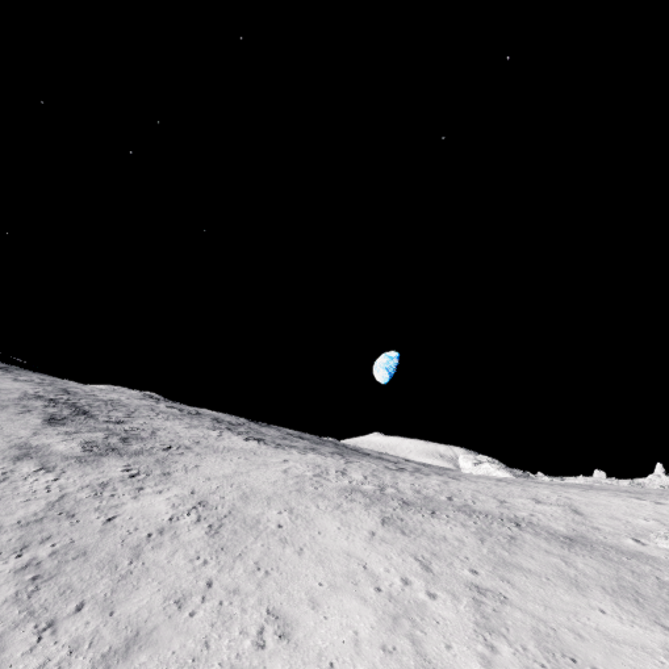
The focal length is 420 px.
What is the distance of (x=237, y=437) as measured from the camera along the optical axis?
152 feet

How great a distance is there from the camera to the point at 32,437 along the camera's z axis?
24870 millimetres

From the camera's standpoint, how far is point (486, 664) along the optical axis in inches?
339

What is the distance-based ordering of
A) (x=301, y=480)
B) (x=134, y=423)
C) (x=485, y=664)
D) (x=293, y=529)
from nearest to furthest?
(x=485, y=664) < (x=293, y=529) < (x=301, y=480) < (x=134, y=423)

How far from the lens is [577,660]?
348 inches

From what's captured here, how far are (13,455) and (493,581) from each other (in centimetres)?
2214

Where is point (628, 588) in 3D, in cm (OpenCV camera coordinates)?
(845, 738, 1208)

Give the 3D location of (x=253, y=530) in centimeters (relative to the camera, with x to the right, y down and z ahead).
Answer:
(-302, 728, 1519)

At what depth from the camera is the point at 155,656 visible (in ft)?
26.8

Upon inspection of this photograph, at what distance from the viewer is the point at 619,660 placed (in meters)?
8.85

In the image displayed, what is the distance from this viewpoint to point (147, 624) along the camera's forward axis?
913 cm

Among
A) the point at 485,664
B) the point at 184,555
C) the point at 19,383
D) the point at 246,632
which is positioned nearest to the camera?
the point at 485,664

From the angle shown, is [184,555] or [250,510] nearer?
[184,555]

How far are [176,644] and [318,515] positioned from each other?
9368 millimetres

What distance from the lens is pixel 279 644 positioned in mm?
8881

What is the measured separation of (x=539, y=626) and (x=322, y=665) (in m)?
5.47

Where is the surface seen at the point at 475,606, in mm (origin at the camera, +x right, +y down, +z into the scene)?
(3639, 7146, 10831)

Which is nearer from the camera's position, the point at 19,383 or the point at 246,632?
the point at 246,632

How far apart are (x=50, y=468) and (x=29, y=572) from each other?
1027cm

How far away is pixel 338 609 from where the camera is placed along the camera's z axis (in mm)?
10408

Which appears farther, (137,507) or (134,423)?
(134,423)

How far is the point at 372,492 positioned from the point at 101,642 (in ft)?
52.7

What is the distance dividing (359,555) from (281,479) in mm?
11033
